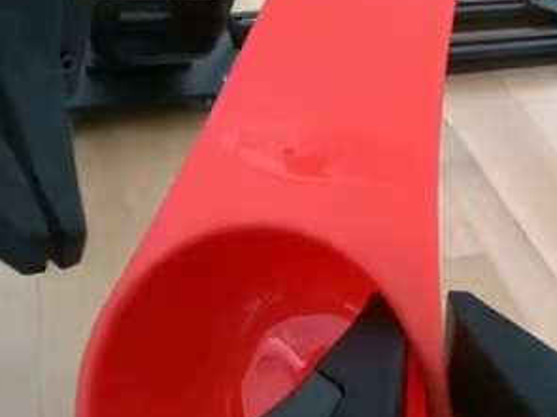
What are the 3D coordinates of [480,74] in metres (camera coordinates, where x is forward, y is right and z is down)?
(0.443, 0.152, -0.101)

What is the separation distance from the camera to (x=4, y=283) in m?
0.31

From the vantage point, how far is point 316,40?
0.445 ft

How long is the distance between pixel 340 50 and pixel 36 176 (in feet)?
0.21

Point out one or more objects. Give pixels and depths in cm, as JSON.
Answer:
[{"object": "red cup", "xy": [276, 293], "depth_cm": 11.5}]

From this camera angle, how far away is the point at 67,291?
12.10 inches

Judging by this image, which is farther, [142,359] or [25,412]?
[25,412]

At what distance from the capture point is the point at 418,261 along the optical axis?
9.8 cm

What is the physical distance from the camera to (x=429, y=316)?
92 mm

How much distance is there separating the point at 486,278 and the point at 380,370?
0.26 m

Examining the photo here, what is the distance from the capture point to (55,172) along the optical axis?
0.12 m

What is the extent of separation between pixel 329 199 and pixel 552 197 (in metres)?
0.30

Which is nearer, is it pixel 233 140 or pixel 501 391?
pixel 501 391

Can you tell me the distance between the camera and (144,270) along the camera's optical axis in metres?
0.10

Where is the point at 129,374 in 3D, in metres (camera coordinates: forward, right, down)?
(0.106, -0.025, 0.028)

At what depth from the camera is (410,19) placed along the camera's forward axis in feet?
0.44

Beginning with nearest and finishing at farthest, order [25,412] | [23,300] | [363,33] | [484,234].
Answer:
1. [363,33]
2. [25,412]
3. [23,300]
4. [484,234]
